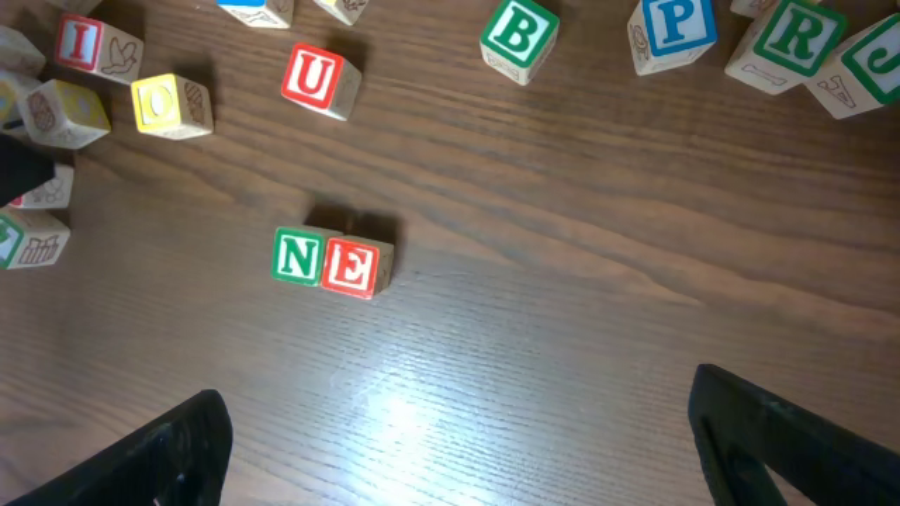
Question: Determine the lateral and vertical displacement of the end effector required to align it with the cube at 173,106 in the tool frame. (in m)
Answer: left 0.159 meters; up 0.039 meters

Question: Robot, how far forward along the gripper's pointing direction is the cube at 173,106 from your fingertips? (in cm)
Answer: 20.0 centimeters

